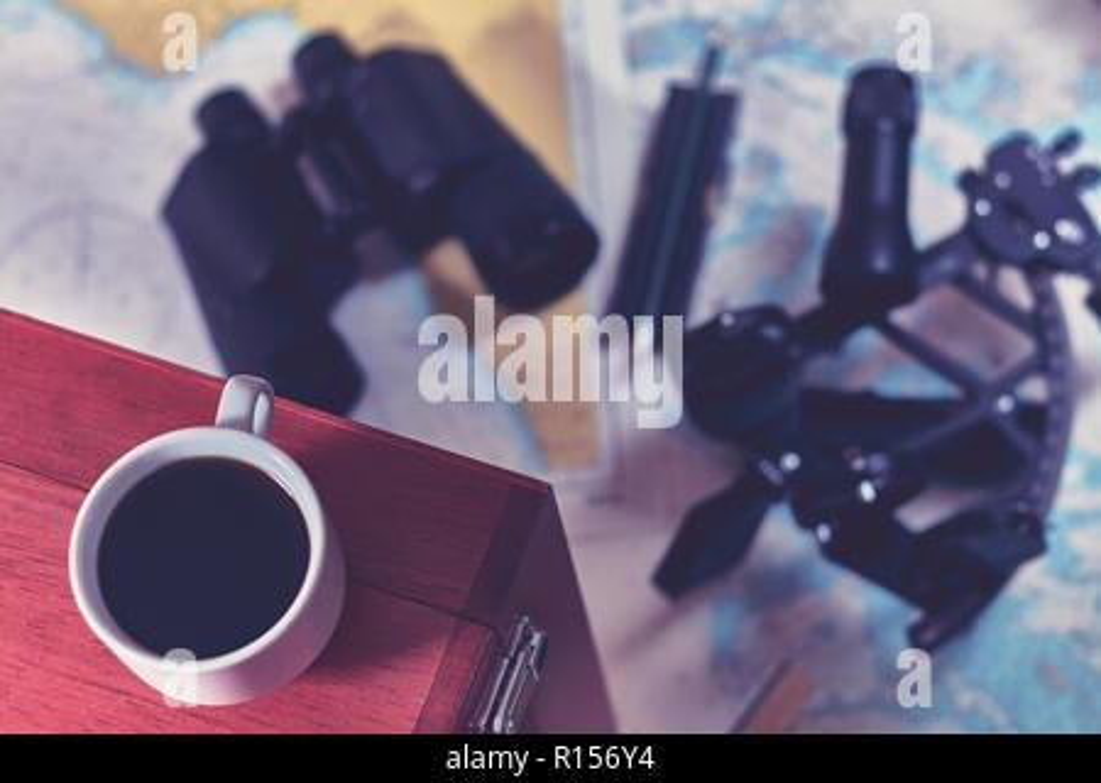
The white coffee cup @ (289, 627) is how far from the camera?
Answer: That's 20 in.
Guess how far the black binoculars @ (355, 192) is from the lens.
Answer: 34 in from the camera.
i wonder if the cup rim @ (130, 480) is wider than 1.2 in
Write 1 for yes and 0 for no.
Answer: 1
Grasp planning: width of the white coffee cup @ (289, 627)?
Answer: roughly 3 in
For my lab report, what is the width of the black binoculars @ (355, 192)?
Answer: The black binoculars @ (355, 192): about 7 in.
